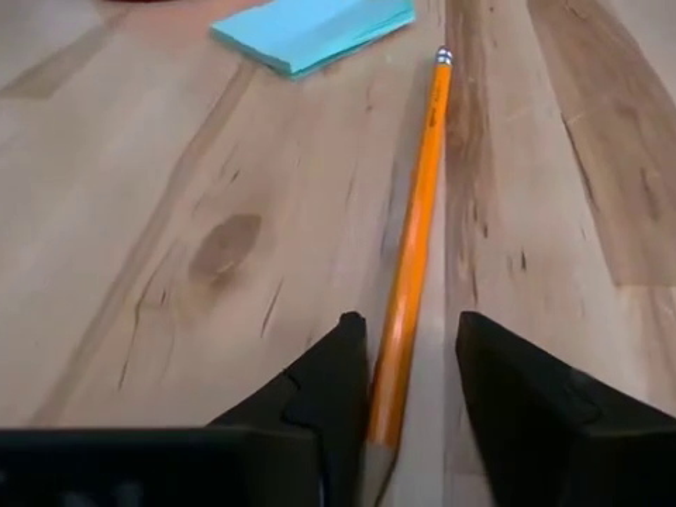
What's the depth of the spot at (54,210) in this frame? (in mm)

~147 mm.

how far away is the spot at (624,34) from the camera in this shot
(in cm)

~17.3 cm.

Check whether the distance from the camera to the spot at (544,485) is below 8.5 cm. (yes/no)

Yes.

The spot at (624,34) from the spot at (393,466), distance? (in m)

~0.188 m.

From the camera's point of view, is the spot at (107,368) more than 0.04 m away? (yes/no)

Yes.

